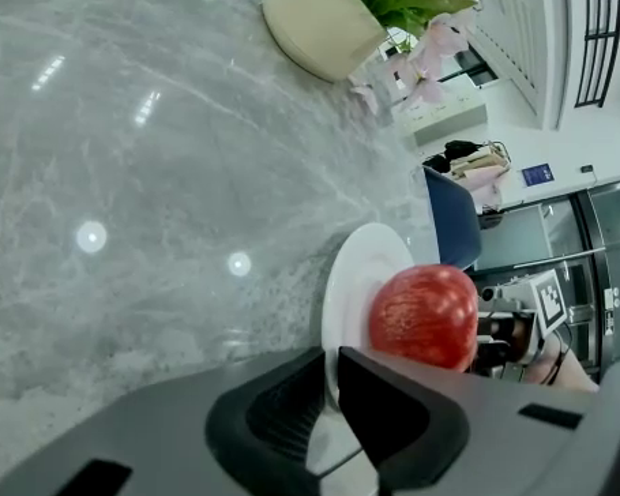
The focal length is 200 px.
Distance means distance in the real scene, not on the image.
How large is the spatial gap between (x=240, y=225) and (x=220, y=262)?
0.022 meters

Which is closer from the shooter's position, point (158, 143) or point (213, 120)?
point (158, 143)

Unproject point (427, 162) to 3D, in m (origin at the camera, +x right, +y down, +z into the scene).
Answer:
(1.773, -1.323, 2.739)

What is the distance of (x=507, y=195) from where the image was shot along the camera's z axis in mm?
2216

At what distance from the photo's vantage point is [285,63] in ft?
0.506

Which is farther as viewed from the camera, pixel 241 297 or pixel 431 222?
pixel 431 222

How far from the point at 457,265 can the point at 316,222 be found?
652 mm

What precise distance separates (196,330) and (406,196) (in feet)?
1.072

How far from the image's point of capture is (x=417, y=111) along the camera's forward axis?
3075 millimetres

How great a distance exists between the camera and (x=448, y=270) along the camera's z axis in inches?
4.95

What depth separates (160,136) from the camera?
3.17 inches

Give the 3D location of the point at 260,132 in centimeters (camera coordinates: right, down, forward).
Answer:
(-3.3, -7.4, 12.4)

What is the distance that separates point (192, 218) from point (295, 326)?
0.255ft

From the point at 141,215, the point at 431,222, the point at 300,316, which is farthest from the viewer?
the point at 431,222

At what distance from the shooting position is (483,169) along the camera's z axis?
2.158 meters

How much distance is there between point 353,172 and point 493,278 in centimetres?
360.9

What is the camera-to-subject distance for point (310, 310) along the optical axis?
124 mm

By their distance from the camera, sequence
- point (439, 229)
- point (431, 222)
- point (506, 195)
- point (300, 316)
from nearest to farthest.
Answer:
point (300, 316) < point (431, 222) < point (439, 229) < point (506, 195)

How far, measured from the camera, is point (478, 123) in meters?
2.574

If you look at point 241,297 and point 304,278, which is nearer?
point 241,297

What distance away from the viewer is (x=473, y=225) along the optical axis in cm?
59.9

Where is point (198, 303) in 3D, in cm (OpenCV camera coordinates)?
(-4.8, 2.3, 8.2)

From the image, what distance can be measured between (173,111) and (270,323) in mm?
121
